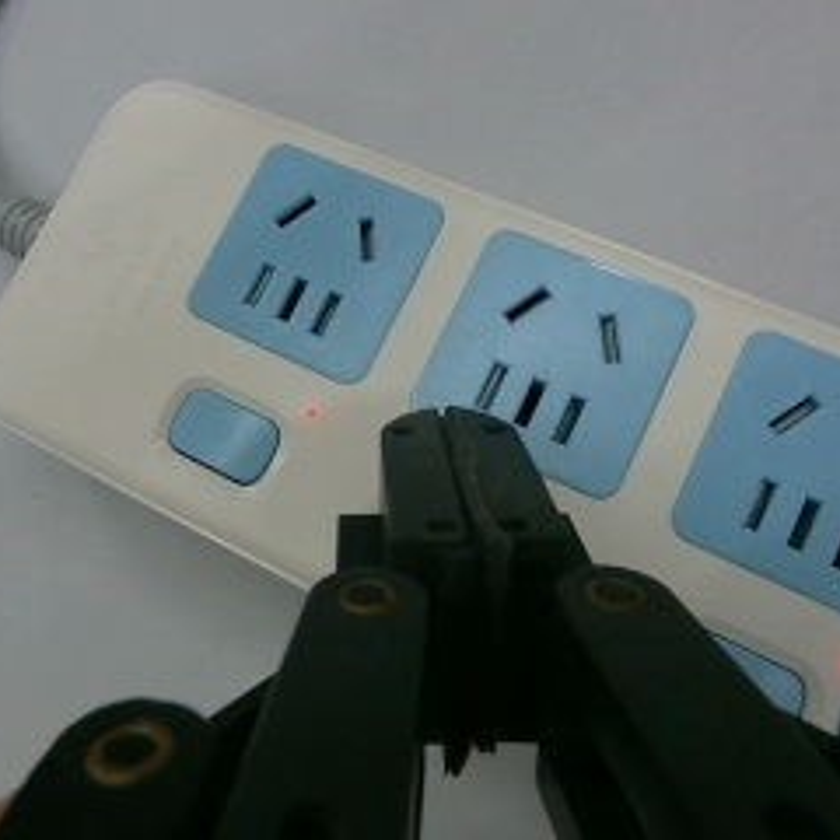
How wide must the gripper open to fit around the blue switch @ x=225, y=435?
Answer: 0.011m.
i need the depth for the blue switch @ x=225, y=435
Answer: 0.121m.
